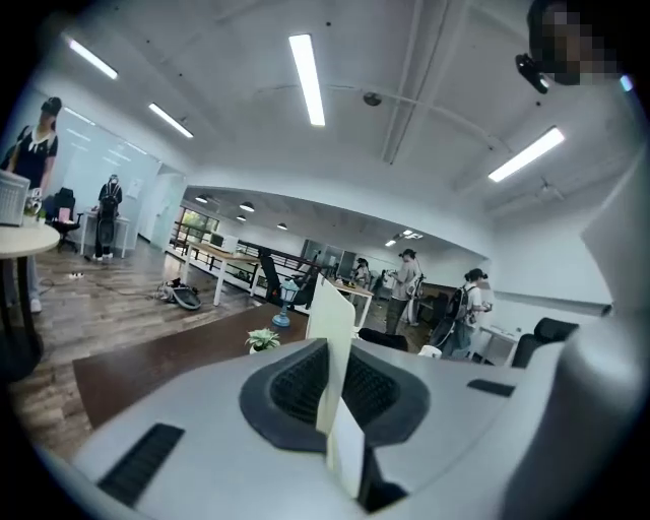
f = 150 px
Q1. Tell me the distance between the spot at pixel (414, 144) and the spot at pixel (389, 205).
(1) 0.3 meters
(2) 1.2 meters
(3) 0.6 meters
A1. 2

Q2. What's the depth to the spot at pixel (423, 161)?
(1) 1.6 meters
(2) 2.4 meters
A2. 2

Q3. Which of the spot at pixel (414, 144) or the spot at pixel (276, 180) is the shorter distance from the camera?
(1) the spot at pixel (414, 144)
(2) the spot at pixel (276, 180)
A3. 1

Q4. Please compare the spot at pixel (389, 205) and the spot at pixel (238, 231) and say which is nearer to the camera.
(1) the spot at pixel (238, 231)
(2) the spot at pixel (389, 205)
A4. 2

